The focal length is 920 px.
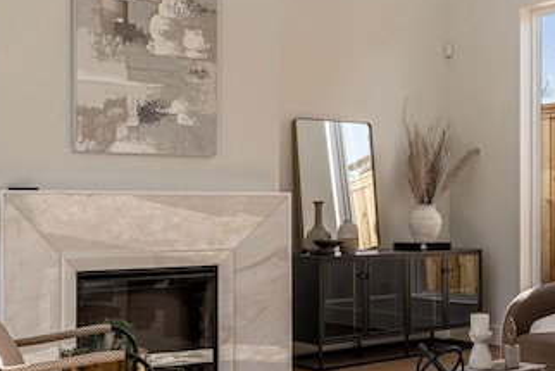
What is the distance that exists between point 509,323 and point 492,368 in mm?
317

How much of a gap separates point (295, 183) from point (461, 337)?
6.42ft

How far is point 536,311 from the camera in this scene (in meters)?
4.97

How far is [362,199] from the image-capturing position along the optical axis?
6866 millimetres

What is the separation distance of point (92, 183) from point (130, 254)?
1.44 feet

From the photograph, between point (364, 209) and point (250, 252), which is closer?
point (250, 252)

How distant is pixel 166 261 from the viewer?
5245mm

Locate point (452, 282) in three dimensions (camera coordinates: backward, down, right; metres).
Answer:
(-6.78, 0.72, 1.31)

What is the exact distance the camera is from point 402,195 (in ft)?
23.5

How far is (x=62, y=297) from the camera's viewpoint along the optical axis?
4931mm

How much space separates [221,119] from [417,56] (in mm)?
2382

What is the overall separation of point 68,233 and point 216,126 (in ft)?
3.65

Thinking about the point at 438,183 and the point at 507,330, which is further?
the point at 438,183

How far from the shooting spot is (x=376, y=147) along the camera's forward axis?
278 inches

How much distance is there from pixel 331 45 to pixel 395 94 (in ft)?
2.26

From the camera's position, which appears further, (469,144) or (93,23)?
(469,144)

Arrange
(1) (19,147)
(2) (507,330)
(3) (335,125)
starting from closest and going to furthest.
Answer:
(2) (507,330), (1) (19,147), (3) (335,125)

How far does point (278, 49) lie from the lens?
5.81 meters

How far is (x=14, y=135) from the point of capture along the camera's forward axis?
4943mm

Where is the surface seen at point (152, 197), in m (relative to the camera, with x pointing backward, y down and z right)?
(-5.19, 0.07, -0.69)

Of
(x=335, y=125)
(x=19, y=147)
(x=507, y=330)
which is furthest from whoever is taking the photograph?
(x=335, y=125)

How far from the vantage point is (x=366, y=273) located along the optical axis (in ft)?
20.7

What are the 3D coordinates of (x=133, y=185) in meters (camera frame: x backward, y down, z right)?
(-5.27, 0.00, -0.80)
